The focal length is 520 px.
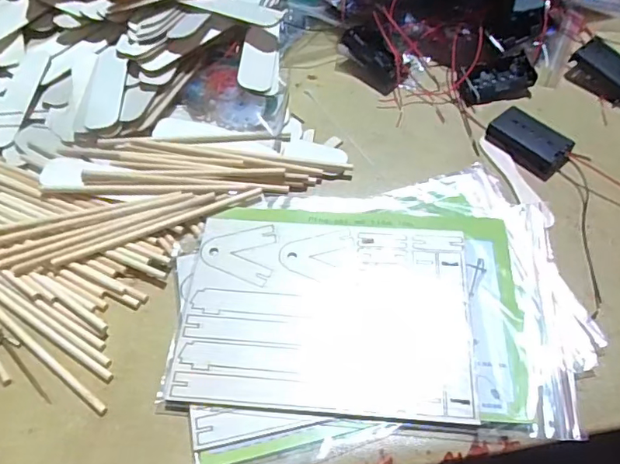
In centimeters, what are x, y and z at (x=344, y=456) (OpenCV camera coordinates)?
(1.9, 12.4, 28.9)

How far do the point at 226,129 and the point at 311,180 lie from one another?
0.280ft

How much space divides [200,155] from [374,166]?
5.26 inches

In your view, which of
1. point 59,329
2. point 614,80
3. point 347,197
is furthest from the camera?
point 614,80

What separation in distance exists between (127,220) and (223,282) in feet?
0.28

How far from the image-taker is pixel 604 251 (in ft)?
1.17

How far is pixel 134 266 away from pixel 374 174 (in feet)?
0.62

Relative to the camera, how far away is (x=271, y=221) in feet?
1.22

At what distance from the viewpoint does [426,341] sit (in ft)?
1.04

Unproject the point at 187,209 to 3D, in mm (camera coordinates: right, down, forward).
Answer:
(-88, -16, 374)

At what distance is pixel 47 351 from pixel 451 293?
0.854 ft

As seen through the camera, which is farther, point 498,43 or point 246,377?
point 498,43

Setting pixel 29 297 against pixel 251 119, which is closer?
pixel 29 297

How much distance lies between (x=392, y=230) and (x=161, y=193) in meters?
0.17

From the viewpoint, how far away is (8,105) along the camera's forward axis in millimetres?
442

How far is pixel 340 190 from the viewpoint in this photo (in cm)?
39.4

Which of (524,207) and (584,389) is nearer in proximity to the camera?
(584,389)

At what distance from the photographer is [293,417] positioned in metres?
0.30

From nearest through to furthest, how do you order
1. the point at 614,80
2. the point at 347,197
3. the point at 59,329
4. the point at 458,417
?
the point at 458,417 → the point at 59,329 → the point at 347,197 → the point at 614,80

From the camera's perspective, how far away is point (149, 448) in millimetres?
297

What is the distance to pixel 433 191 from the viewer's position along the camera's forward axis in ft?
1.27

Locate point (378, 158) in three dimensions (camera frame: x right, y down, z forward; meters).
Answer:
(0.054, -0.058, 0.410)

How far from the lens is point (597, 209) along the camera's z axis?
0.37 meters
